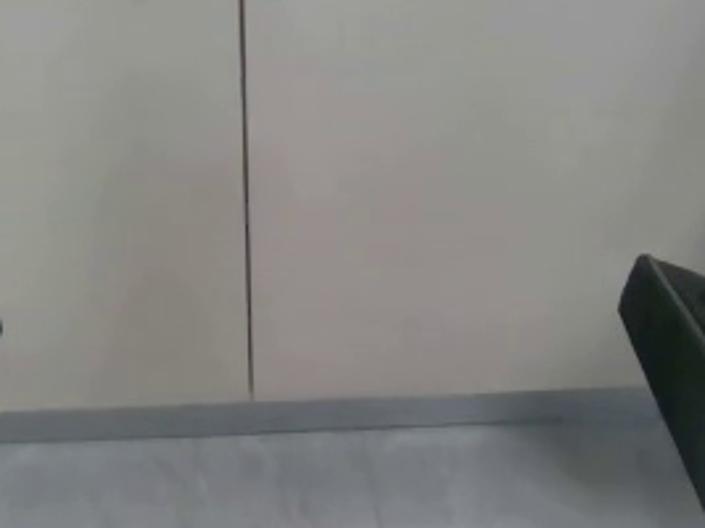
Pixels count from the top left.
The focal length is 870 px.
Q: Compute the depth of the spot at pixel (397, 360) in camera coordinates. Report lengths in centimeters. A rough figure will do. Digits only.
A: 85
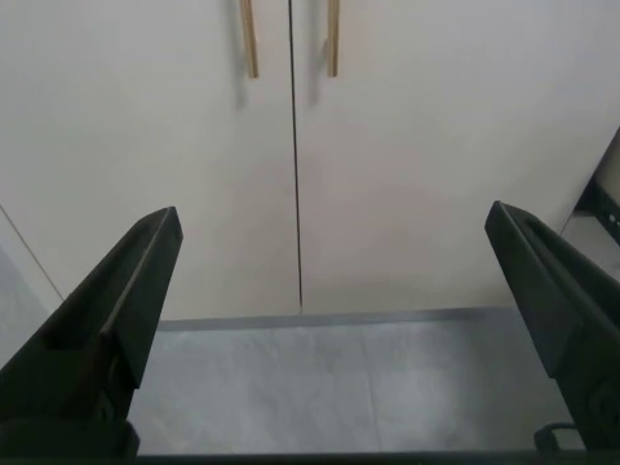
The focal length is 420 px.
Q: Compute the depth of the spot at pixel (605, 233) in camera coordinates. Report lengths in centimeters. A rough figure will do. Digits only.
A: 68
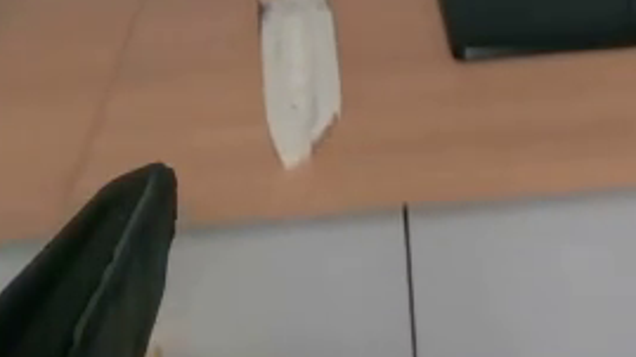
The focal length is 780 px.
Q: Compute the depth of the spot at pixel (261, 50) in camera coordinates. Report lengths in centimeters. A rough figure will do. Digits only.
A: 46
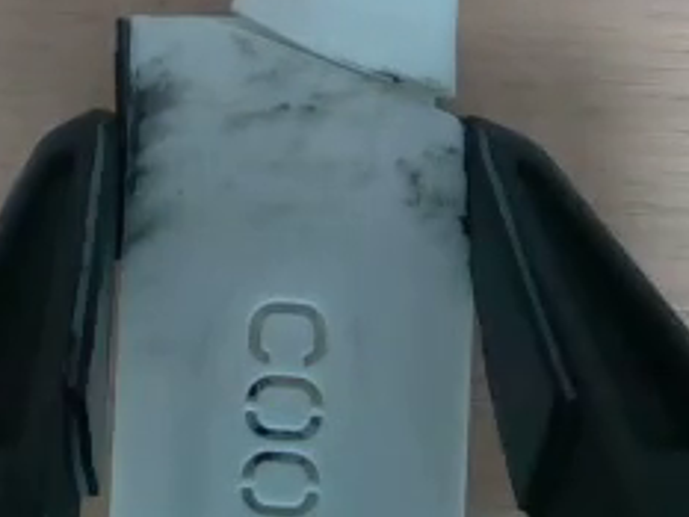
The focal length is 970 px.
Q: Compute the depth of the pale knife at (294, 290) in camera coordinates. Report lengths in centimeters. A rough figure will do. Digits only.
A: 12
